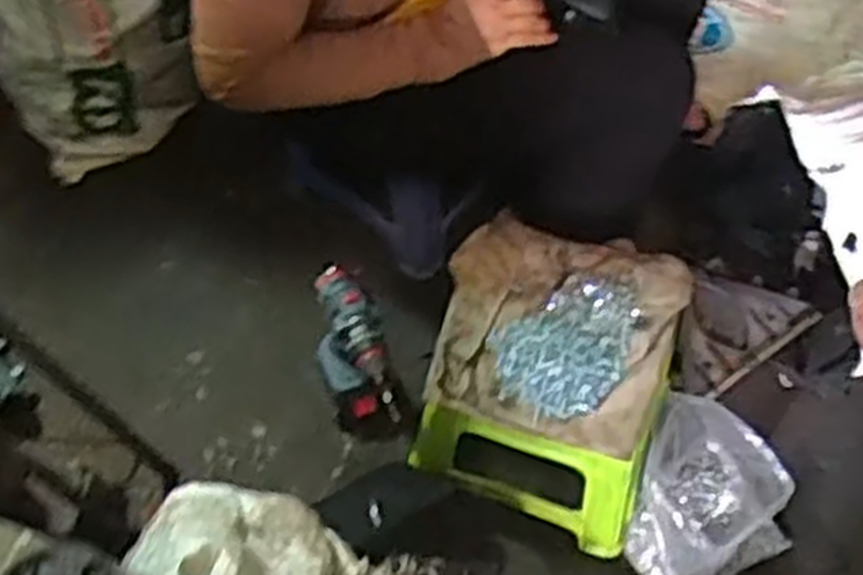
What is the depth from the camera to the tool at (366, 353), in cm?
131.3
